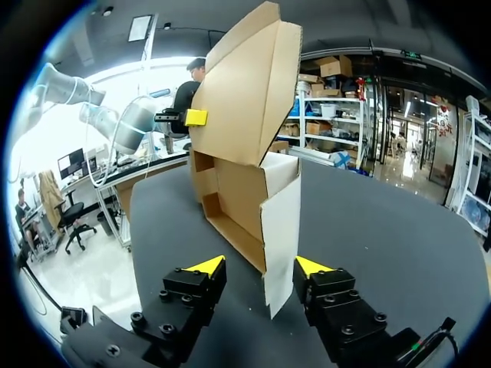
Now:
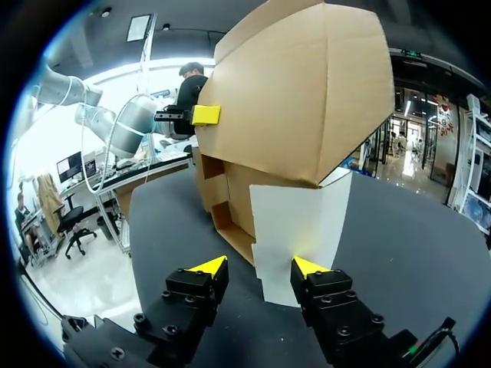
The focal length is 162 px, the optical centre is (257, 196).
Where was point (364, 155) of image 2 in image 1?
[362, 155]
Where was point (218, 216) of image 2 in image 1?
[208, 206]
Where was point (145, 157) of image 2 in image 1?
[145, 154]
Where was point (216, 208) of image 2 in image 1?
[207, 199]
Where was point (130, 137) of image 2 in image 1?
[132, 135]
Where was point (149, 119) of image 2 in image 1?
[150, 119]
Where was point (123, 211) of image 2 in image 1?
[123, 207]
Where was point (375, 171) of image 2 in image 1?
[372, 171]
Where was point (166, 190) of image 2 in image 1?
[164, 184]
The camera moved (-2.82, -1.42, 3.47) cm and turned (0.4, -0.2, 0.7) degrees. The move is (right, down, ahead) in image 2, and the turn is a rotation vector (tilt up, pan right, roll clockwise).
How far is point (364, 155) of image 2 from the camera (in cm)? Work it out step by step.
Same point in image 1: (362, 155)
Lens distortion: too large to triangulate
Depth ≈ 218.4 cm
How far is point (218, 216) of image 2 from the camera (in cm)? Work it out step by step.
Same point in image 1: (208, 206)
Lens distortion: small
Without the rotation = (208, 206) rotated by (-0.4, 0.2, -0.7) degrees = (209, 208)
Parallax in x = 209 - 218 = -9 px, too small to triangulate
Depth ≈ 27.1 cm
